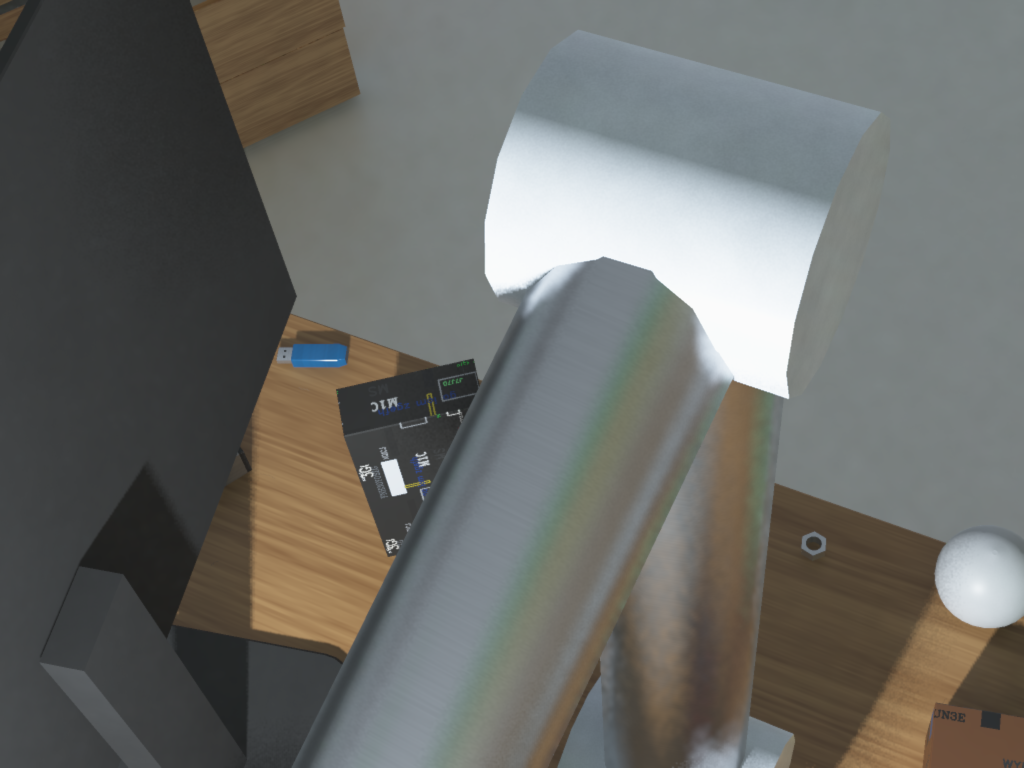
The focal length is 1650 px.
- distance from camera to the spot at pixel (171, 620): 99.4 cm.
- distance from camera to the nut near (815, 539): 113.1 cm.
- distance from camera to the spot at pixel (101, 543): 88.6 cm.
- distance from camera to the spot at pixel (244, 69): 233.9 cm.
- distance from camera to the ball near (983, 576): 104.0 cm.
